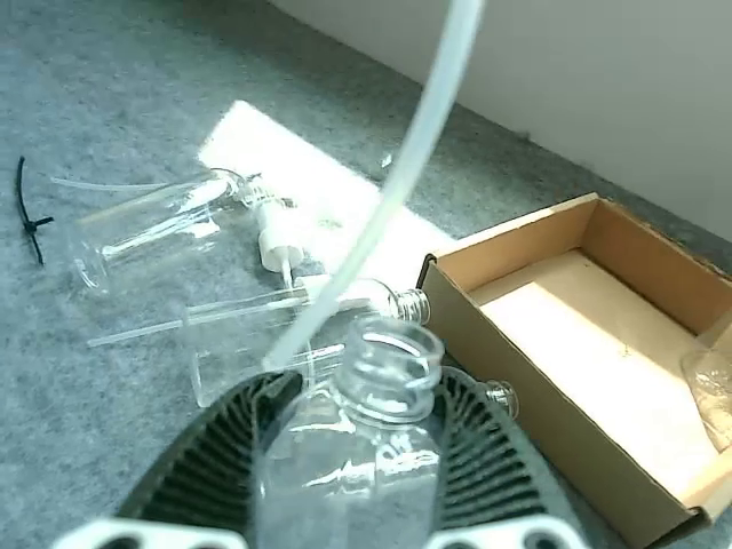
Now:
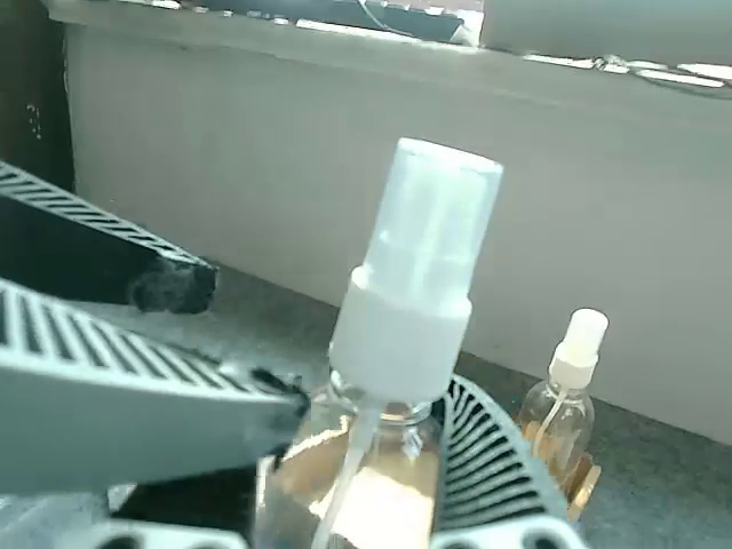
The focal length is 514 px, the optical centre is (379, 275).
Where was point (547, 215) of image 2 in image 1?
out of view
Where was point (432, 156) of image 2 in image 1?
moved
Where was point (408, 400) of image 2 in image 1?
moved
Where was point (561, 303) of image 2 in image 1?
out of view
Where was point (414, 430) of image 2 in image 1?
moved
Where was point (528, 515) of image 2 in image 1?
on the gripper
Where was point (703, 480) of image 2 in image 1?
out of view
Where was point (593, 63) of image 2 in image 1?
out of view
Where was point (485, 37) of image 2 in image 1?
out of view
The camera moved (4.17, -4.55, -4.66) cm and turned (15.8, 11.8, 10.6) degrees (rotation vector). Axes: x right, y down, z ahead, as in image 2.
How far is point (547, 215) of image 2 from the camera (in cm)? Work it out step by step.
Match in image 1: out of view, so can't triangulate
Depth by eye ≈ 44.3 cm
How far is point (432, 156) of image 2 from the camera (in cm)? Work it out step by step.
Match in image 1: it moved, so can't triangulate
Depth by eye ≈ 8.6 cm
